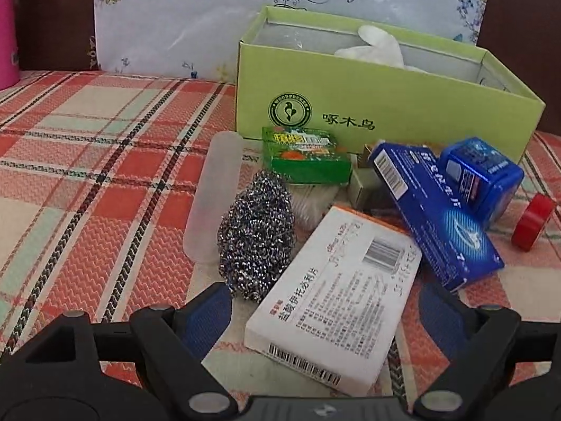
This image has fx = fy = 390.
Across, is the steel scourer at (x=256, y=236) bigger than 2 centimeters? yes
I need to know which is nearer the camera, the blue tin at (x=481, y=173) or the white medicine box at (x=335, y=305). the white medicine box
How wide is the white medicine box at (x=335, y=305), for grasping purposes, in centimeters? 6.4 centimeters
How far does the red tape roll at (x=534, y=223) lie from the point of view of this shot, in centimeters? 26.6 centimeters
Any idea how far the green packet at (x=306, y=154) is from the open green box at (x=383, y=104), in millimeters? 85 millimeters
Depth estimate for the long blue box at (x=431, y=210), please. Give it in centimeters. 23.5 centimeters
